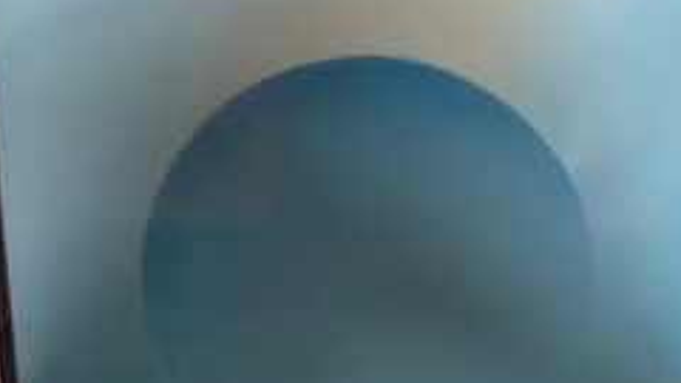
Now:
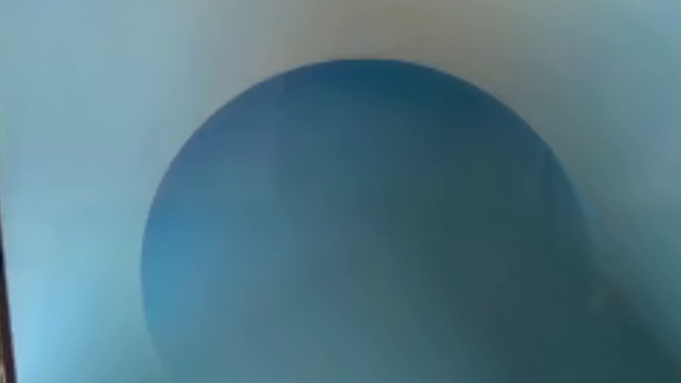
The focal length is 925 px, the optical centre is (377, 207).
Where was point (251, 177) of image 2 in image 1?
moved
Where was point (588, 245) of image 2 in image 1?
moved
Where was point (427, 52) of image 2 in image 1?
moved
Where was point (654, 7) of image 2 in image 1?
moved
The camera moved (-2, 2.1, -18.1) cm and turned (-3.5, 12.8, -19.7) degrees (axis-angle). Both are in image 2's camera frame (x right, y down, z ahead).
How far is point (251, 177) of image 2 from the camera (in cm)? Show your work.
Match in image 1: it moved, so can't triangulate
Depth by eye: about 8.1 cm
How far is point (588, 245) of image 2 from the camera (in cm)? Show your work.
Match in image 1: it moved, so can't triangulate
Depth by eye: about 8.3 cm
